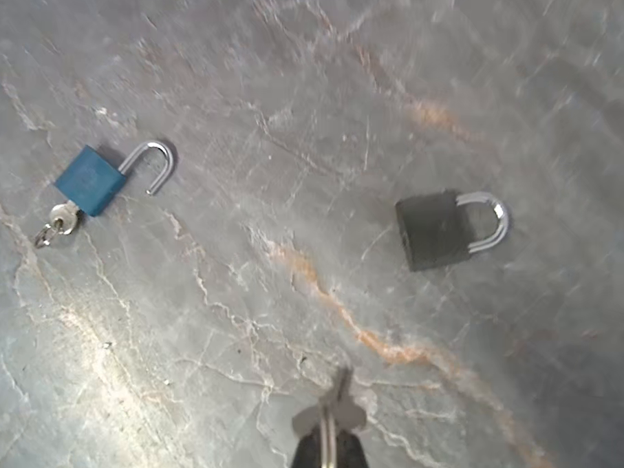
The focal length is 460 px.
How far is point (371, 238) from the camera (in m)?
0.231
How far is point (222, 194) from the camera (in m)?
0.236
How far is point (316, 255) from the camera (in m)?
0.229
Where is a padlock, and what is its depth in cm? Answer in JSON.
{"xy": [433, 229], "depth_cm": 21.8}
